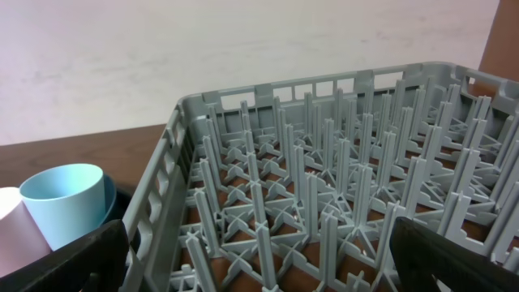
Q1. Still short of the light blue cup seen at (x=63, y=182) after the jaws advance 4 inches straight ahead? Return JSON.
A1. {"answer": true}

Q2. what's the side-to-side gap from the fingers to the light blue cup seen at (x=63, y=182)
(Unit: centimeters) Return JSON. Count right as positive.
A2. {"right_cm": -23.0}

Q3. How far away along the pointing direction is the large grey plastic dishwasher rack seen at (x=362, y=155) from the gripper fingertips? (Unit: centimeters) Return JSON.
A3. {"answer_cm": 26.1}

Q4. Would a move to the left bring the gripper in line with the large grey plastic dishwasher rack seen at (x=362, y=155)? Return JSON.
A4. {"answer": false}

